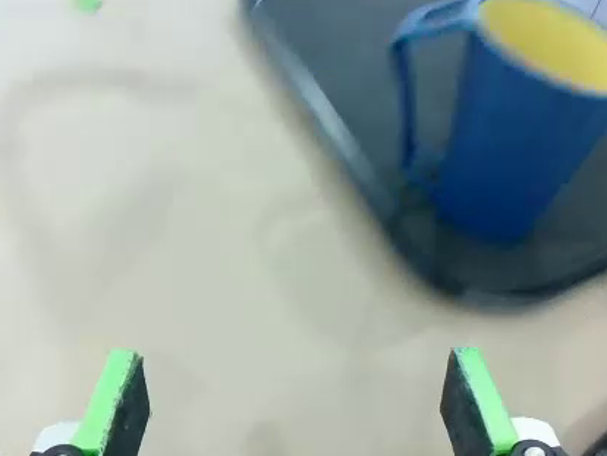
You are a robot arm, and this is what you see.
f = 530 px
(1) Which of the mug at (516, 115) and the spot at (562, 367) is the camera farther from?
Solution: Given the mug at (516, 115) and the spot at (562, 367), the farther one from the lens is the spot at (562, 367).
